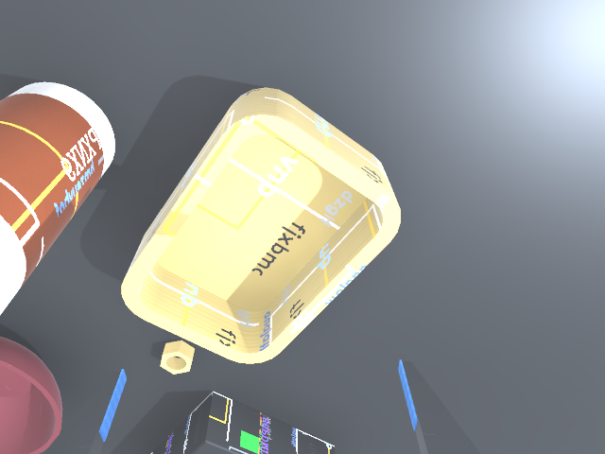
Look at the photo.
How far is the nut at pixel [177, 362] from me, looking through this camera? Roughly is fine. approximately 10 in
Find the depth of the tray at pixel [262, 230]. Roughly is fine. approximately 9 in
Depth reading at the point at [447, 286]? Roughly is fine. approximately 10 in
